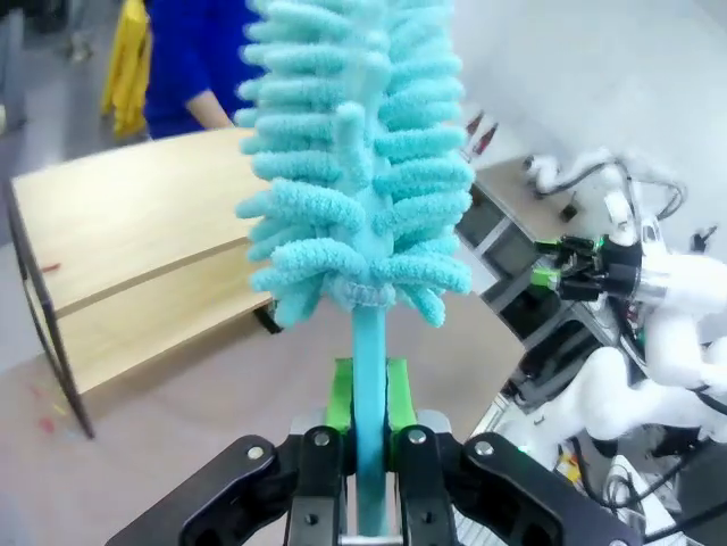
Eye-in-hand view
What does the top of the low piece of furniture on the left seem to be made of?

It seems to be made of light-coloured wood.

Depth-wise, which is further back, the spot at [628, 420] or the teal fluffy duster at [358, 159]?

the spot at [628, 420]

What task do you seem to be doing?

Dusting or cleaning furniture

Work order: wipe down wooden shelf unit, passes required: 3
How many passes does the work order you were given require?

3 passes

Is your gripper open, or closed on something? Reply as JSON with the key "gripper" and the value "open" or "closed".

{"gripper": "closed"}

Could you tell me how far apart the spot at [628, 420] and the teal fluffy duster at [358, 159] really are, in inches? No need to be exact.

36 in

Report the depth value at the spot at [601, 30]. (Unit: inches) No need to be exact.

95 in

